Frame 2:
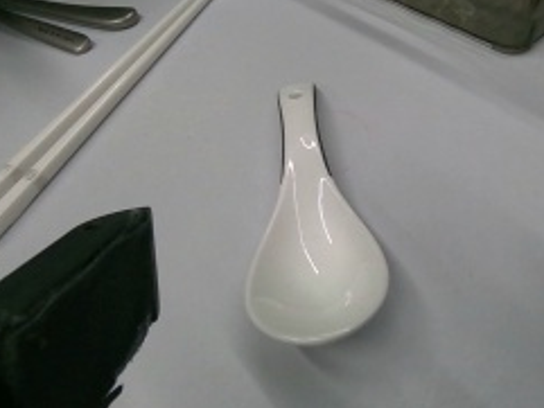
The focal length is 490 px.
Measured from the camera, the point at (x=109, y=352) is 72 mm away.
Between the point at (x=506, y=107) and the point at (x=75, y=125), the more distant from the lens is the point at (x=75, y=125).
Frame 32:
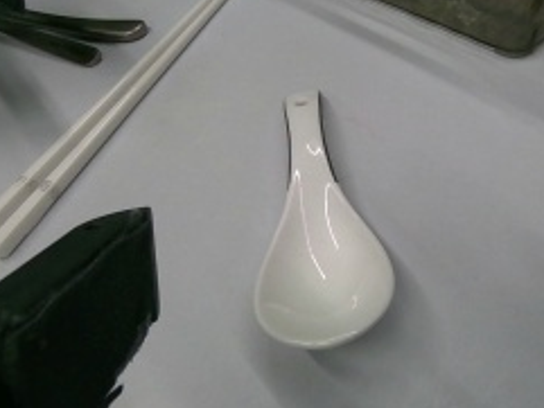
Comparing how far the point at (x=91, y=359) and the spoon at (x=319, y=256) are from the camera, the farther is the spoon at (x=319, y=256).
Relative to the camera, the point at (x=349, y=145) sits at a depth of 204 mm.
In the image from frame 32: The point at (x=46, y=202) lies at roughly 226 mm from the camera.
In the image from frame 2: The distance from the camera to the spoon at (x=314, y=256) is 168 mm.
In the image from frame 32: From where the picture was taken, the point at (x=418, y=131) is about 199 mm away.
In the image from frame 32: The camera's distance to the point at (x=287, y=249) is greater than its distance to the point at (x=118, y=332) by 97 mm.
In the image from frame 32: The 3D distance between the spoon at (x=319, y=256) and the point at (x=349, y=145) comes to 56 mm.
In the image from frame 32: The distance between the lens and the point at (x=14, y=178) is 244 mm.
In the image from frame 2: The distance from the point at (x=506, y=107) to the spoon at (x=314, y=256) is 103 mm.
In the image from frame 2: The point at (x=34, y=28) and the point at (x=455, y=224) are 272 mm apart.
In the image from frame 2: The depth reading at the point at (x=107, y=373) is 73 mm.
